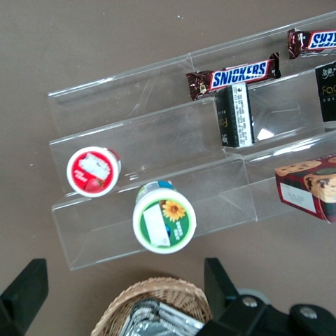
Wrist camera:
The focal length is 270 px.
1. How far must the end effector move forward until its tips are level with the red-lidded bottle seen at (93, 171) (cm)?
roughly 13.7 centimeters
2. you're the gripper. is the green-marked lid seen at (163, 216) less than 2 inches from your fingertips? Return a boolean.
false
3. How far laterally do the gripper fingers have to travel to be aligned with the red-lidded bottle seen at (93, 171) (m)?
left by 0.045 meters
